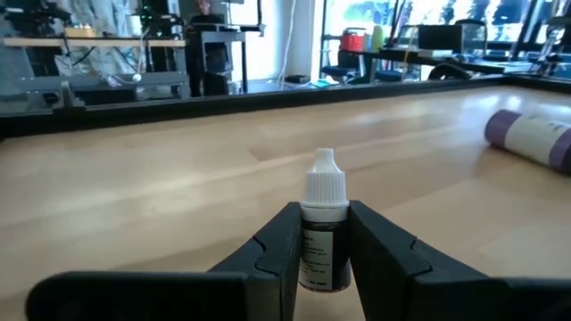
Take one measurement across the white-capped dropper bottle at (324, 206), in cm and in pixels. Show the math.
Real span: about 4.8 cm
Opposite edges: (324, 149), (324, 292)
Span in the image = 292 - 149 = 143 px
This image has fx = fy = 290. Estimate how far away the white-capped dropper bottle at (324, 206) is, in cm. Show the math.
Distance = focal length * real span / span in the image = 290 * 4.8 / 143 = 9.7 cm
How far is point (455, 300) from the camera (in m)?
0.044
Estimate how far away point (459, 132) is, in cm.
31.7
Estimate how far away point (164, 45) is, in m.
2.595
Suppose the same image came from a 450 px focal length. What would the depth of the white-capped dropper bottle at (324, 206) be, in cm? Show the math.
Distance = focal length * real span / span in the image = 450 * 4.8 / 143 = 15.1 cm
